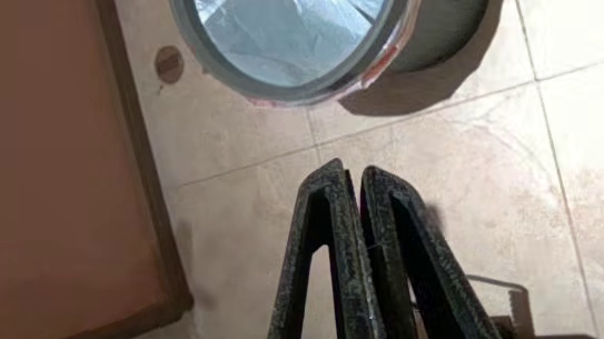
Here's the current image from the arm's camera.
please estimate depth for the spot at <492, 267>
85.4 centimeters
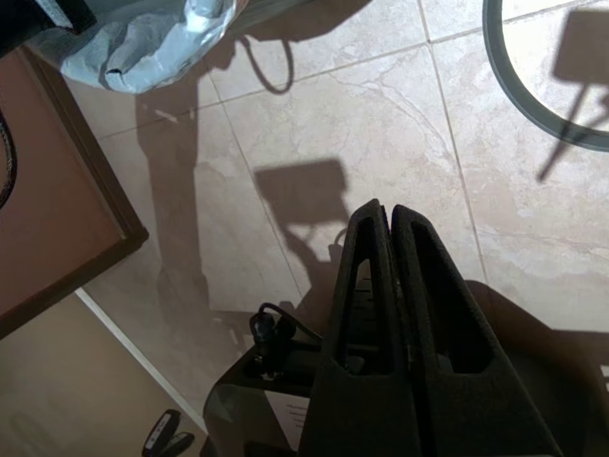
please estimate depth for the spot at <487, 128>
51.3 centimeters
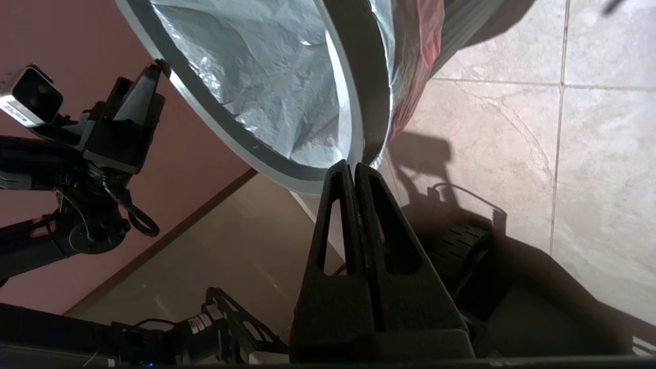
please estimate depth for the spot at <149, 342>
63.7 centimeters
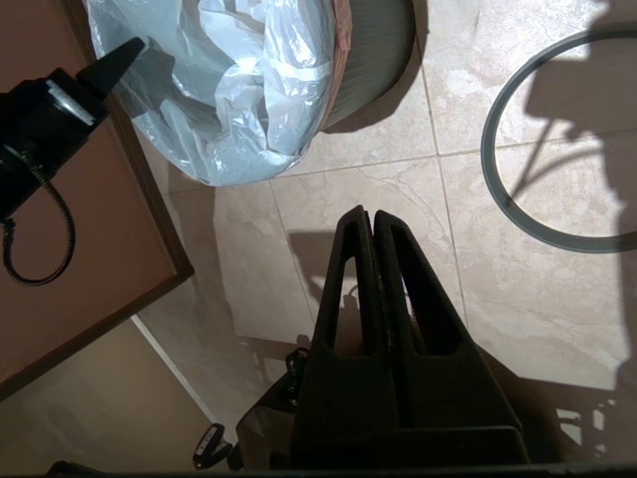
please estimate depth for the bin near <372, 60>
45.9 centimeters
